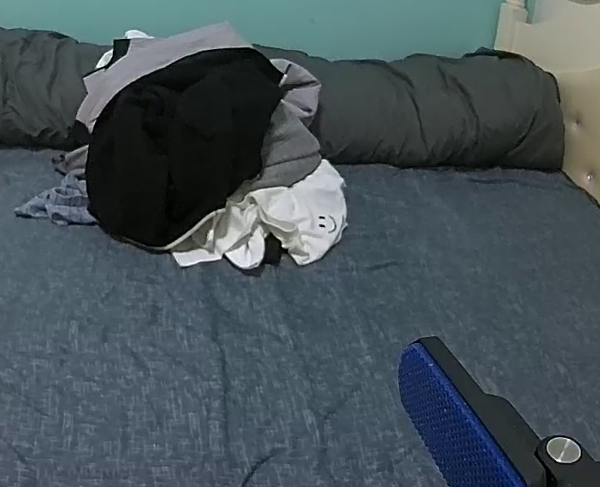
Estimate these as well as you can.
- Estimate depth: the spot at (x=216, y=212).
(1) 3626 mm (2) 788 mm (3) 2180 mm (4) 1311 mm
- (2)
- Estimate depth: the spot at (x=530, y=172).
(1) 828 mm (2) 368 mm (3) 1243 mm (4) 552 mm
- (3)
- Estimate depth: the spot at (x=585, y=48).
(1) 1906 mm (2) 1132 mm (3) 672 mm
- (2)
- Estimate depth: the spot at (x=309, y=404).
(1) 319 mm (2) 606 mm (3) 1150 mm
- (2)
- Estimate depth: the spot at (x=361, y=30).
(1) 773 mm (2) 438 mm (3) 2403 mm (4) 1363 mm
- (4)
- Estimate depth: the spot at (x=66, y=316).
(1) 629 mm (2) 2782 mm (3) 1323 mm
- (1)
